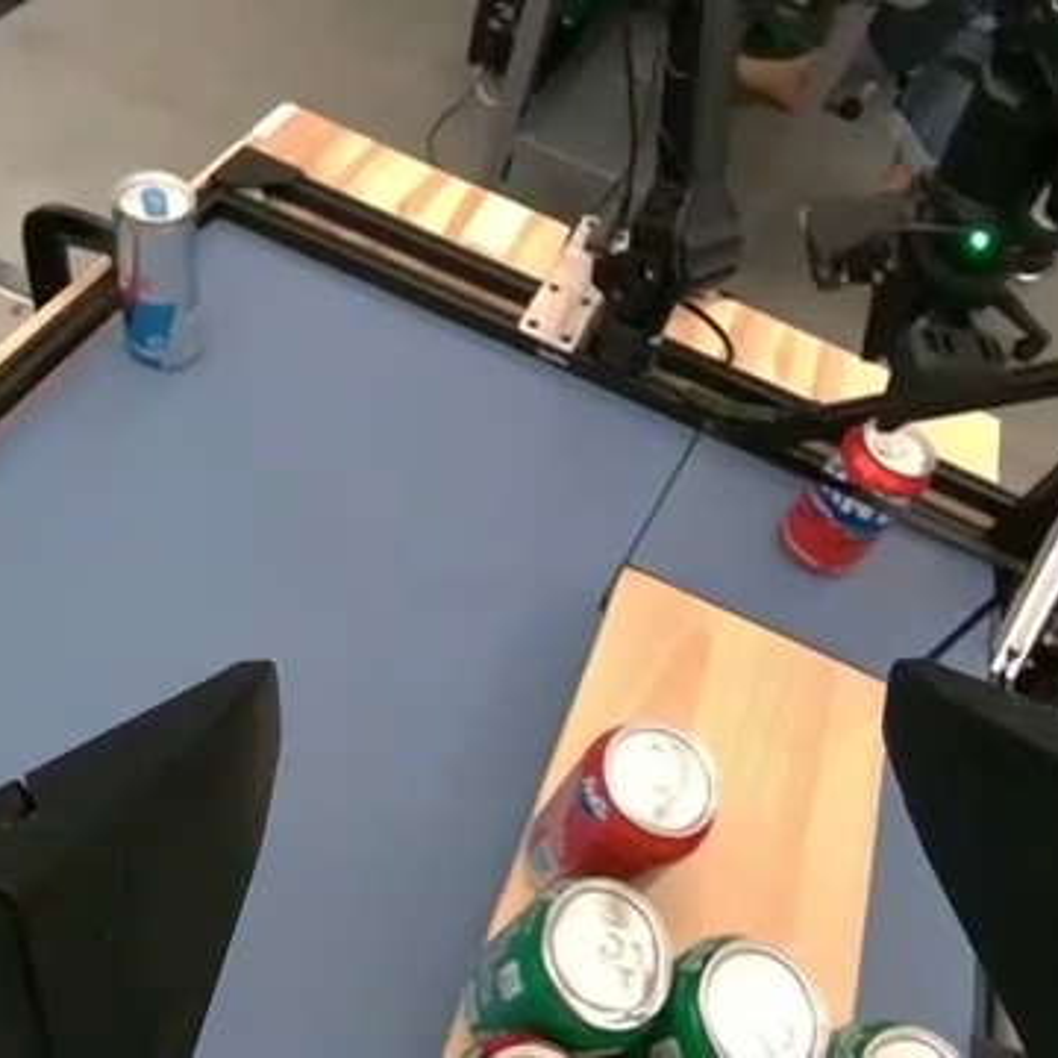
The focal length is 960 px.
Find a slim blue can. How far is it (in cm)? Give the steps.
Location: (157, 268)
Edge pixels: (153, 171), (159, 365)
Size in pixels = √((159 - 153)² + (365 - 171)²) = 194 px
Real size ≈ 13.9 cm
Distance = focal length × real size / size in pixels = 960 × 13.9 / 194 = 68.8 cm
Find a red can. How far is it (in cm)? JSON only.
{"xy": [621, 824], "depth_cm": 40.9}
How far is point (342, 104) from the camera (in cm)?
259.8
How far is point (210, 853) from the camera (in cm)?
8.7
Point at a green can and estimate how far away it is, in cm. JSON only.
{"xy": [745, 1009], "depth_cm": 36.9}
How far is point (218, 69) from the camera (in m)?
2.556
